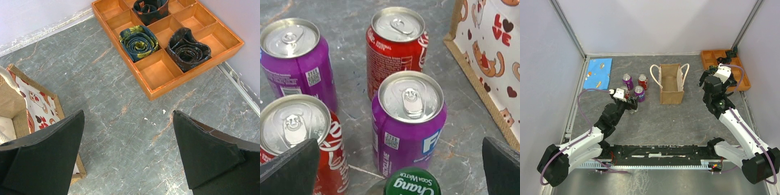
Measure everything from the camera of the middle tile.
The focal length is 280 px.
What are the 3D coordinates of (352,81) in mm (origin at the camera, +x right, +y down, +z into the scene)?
(-51, -22, 385)

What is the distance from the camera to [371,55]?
29.1cm

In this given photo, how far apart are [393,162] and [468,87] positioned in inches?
7.14

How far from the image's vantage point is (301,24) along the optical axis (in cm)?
27.9

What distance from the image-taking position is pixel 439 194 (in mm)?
126

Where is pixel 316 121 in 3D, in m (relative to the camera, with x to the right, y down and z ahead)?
(-0.055, 0.018, 0.211)

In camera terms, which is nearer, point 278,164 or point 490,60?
point 278,164

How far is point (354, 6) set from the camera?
1.590 ft

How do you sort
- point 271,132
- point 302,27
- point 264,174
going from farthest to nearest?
point 302,27, point 271,132, point 264,174

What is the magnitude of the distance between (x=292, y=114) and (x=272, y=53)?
0.07 metres

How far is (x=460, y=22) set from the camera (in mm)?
380

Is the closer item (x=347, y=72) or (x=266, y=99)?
(x=266, y=99)

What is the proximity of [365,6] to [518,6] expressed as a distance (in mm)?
289

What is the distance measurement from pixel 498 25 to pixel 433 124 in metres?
0.15

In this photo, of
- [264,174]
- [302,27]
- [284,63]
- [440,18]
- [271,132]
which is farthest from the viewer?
[440,18]

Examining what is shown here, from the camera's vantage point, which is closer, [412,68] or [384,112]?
[384,112]

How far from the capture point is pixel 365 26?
45.5 cm

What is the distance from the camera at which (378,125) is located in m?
0.23

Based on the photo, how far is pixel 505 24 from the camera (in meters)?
0.29

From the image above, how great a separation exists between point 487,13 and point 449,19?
0.559ft

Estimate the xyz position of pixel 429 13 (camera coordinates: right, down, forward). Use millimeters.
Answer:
(69, -143, 485)

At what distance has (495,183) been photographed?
124 millimetres

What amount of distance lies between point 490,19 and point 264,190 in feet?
0.95
